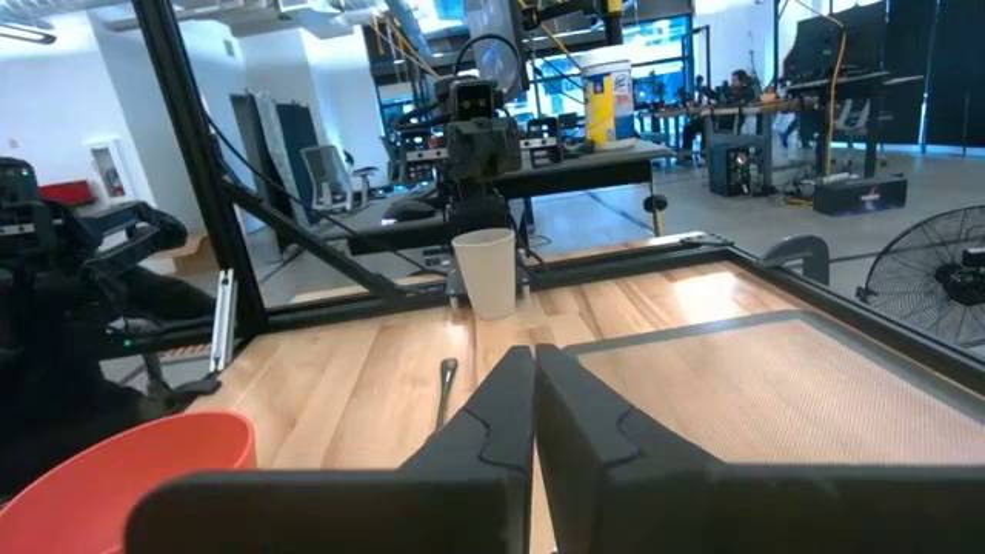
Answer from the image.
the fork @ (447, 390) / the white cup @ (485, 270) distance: 18 cm
